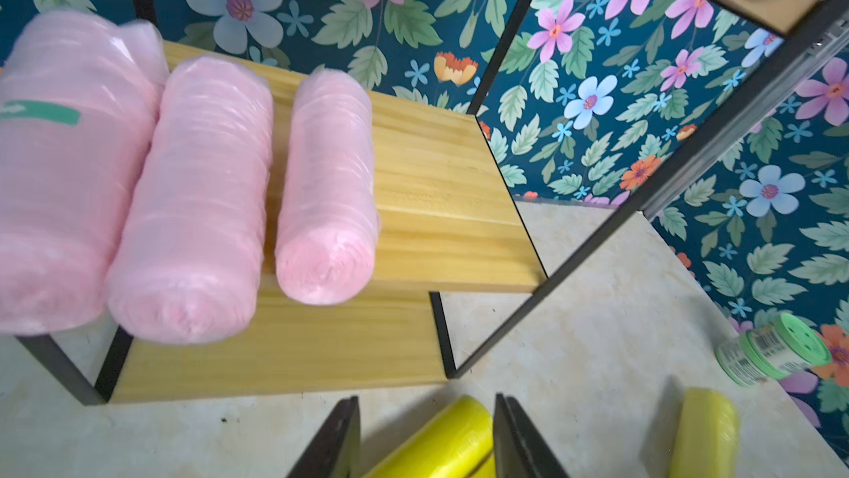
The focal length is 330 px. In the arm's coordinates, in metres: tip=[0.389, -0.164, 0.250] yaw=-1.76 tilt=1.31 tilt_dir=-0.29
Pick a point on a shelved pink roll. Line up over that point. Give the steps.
Shelved pink roll: at (326, 243)
Where the gripper would land: below the image
Error right in the image ≈ -0.042 m
Error up in the image ≈ 0.060 m
Image right, in the arm's axes = (cos(yaw), sin(yaw)) = (cos(-1.76), sin(-1.76)) = (-0.188, -0.982)
Image up, in the arm's axes = (-sin(yaw), cos(yaw)) = (0.982, -0.188)
Move = error right * image right + error up * image up = -0.042 * (-0.188, -0.982) + 0.060 * (0.982, -0.188) = (0.067, 0.030) m
Target = tip + move = (0.389, -0.164) + (0.067, 0.030) = (0.456, -0.134) m
Distance to move = sqrt(0.067^2 + 0.030^2) = 0.073 m
Lined up before the move (within 0.02 m)? 0.073 >= 0.02, so no
